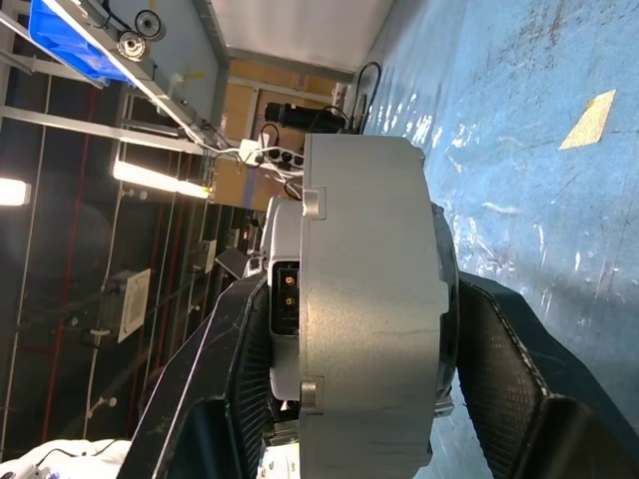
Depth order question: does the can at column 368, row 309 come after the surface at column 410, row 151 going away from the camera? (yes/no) no
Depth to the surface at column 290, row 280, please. 9.0cm
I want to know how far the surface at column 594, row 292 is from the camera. 16.3cm
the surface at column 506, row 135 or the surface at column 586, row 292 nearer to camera the surface at column 586, row 292
